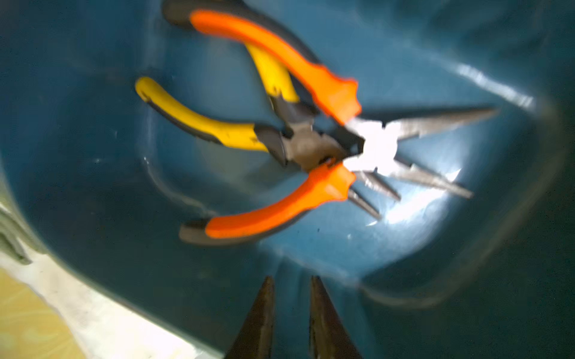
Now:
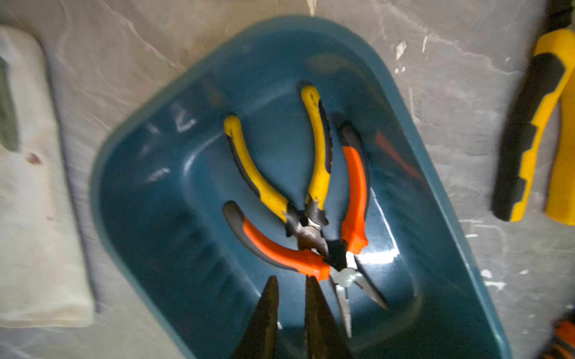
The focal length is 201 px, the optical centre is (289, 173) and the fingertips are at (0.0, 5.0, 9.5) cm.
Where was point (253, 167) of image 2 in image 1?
[194, 115]
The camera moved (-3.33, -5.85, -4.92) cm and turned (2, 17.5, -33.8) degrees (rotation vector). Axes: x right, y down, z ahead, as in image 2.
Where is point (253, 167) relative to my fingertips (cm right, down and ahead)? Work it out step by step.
In image 1: (194, 115)
Lens distortion: small
With the camera's turn undone = (194, 115) rotated by (-2, -17.5, 33.8) degrees = (170, 43)
Shift in y = 43 - 167 = -124 px
Pixels from centre = 43 - 173 = -130 px
Depth = (focal length * move down - pixels from centre * move ahead) / shift = (201 * (-5.85) - (-130) * (-4.92)) / (-124) = (-1175.85 - 639.6) / (-124) = -1815.45 / (-124) = 14.6 cm
Right of the camera = (x - centre x) * depth / focal length = (253 - 289) * 14.6 / 201 = -2.6 cm
Down from the camera = (y - centre y) * depth / focal length = (167 - 173) * 14.6 / 201 = -0.4 cm
From the fingertips = (right, down, depth) - fingertips = (-2.6, -0.4, 14.6) - (0.0, 5.0, 9.5) = (-2.6, -5.4, 5.1) cm
Between the fingers? no
